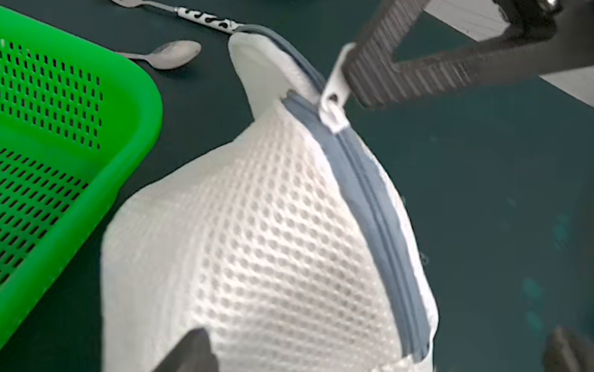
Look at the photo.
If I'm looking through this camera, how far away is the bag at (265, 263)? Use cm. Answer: 14.7 centimeters
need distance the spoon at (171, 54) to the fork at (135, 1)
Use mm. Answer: 108 millimeters
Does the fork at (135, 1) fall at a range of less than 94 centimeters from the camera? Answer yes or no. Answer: Yes
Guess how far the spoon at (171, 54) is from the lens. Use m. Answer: 0.540 meters
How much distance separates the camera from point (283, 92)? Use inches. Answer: 6.1 inches
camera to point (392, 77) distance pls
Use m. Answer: 0.142 meters
